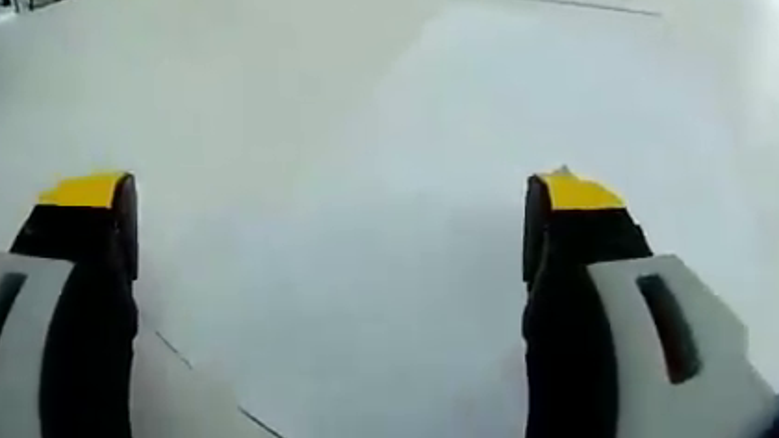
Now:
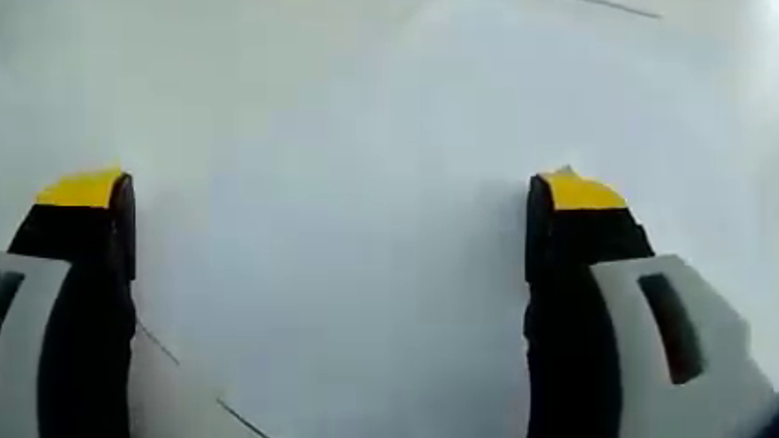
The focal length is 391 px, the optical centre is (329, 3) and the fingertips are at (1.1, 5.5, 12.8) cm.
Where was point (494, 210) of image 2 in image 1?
[495, 216]
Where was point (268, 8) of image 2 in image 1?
[277, 39]
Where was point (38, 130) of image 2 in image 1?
[60, 165]
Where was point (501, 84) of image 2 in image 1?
[501, 96]
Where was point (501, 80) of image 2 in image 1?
[501, 93]
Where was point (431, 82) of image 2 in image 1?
[434, 100]
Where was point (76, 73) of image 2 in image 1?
[96, 111]
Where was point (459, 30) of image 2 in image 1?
[460, 47]
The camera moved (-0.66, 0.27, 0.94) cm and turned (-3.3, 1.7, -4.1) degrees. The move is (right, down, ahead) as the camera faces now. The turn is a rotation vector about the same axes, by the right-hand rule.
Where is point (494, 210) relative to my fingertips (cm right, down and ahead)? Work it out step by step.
In image 1: (495, 216)
Lens distortion: too large to triangulate
Depth by eye ≈ 10.7 cm
Right of the camera ≈ 5.4 cm
Down from the camera ≈ 6.8 cm
Offset = (right, down, depth) - fingertips = (5.4, 6.8, 10.7) - (1.1, 5.5, 12.8) = (4.3, 1.3, -2.1) cm
Would the fingertips close on that exact spot? maybe
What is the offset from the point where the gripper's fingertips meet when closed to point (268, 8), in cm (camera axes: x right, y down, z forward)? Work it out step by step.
In image 1: (277, 39)
Lens distortion: small
Without the rotation = (277, 39) rotated by (3.3, -1.7, 4.1) degrees = (264, 12)
Shift in x = 264 - 268 = -4 px, too small to triangulate
Depth by eye ≈ 28.6 cm
Right of the camera = (x - centre x) * depth / focal length = (268 - 329) * 28.6 / 391 = -4.5 cm
Down from the camera = (y - centre y) * depth / focal length = (8 - 3) * 28.6 / 391 = 0.4 cm
Offset = (right, down, depth) - fingertips = (-4.5, 0.4, 28.6) - (1.1, 5.5, 12.8) = (-5.6, -5.1, 15.8) cm
Would the fingertips close on that exact spot? no
